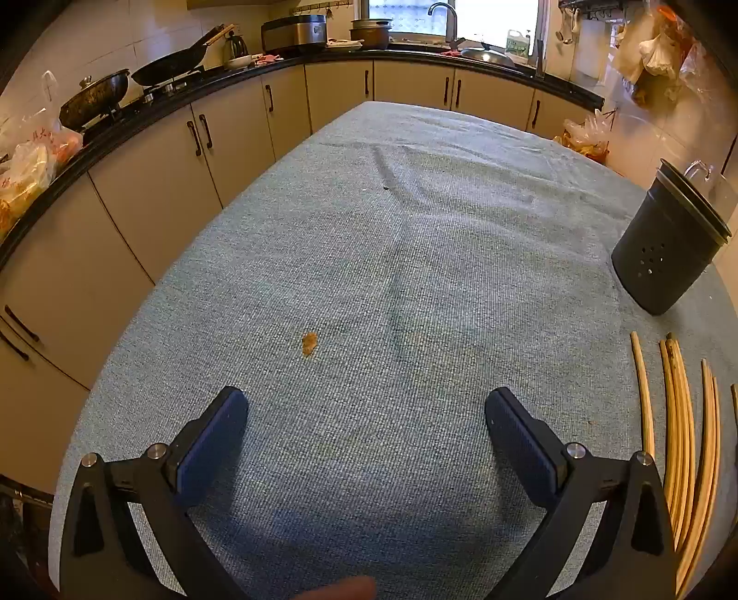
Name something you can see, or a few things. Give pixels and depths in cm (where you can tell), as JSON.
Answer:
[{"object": "small orange crumb", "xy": [309, 344], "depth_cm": 12.8}, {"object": "dark perforated utensil holder", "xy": [664, 258]}, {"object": "tablecloth", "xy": [415, 254], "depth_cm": 16.2}]

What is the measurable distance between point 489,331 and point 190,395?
14.8 cm

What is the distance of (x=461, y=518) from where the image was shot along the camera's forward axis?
82 millimetres

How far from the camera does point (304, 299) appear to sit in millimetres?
143

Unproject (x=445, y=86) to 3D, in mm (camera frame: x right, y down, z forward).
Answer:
(347, -983, 944)

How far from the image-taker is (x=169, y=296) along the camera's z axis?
143mm

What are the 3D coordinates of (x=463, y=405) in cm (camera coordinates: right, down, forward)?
(4.1, 4.2, 11.1)

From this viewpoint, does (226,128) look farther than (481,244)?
Yes

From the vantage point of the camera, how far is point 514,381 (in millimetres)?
116

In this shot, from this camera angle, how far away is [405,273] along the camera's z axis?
154 mm

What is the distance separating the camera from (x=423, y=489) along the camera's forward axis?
0.09 meters

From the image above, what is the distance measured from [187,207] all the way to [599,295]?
3.275 ft

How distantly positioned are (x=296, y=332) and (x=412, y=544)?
107 mm

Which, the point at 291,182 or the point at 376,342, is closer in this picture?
the point at 376,342

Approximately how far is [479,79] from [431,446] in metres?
1.37

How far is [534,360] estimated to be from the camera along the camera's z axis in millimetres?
122

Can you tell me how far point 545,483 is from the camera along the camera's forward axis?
58mm

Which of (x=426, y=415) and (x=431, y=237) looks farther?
(x=431, y=237)
